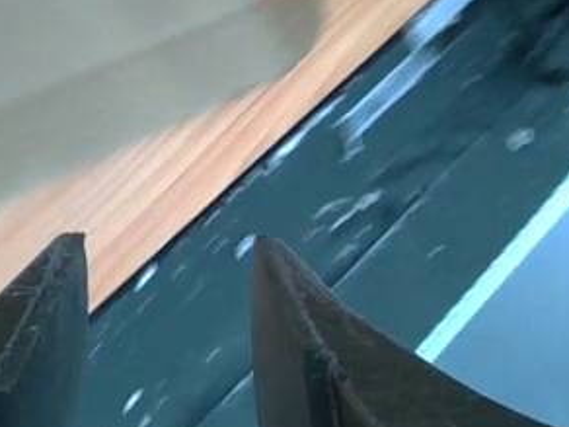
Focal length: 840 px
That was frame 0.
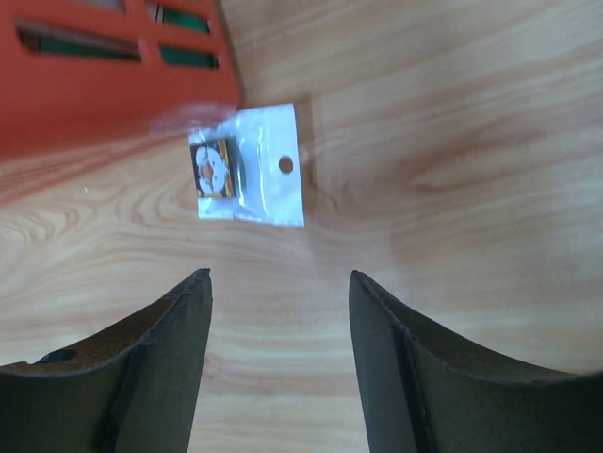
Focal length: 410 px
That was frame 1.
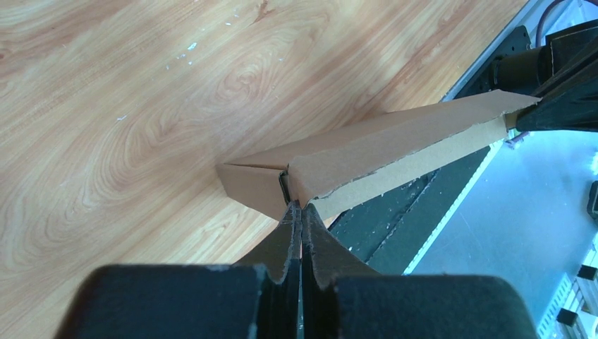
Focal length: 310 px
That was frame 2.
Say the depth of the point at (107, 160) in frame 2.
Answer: around 22.3 cm
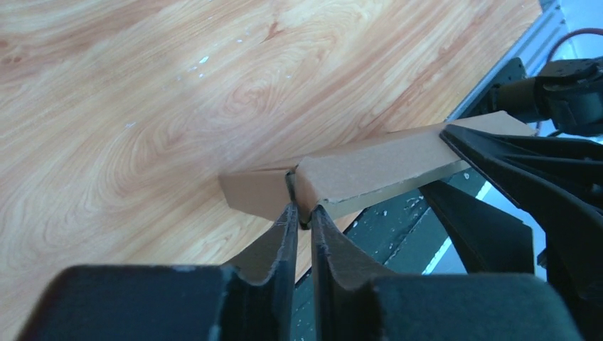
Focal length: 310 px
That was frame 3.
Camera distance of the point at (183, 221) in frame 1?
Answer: around 22.0 cm
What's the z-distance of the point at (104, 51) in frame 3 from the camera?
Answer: around 22.2 cm
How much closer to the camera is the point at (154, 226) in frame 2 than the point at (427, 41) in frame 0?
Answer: 13.6 cm
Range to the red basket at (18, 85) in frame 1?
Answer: around 8.3 cm
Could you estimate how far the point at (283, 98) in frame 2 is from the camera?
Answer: around 28.8 cm
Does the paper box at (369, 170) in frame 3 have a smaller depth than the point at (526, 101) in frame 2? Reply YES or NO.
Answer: YES
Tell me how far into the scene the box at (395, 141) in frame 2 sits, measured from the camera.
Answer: around 16.7 cm
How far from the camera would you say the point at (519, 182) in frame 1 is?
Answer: around 15.1 cm
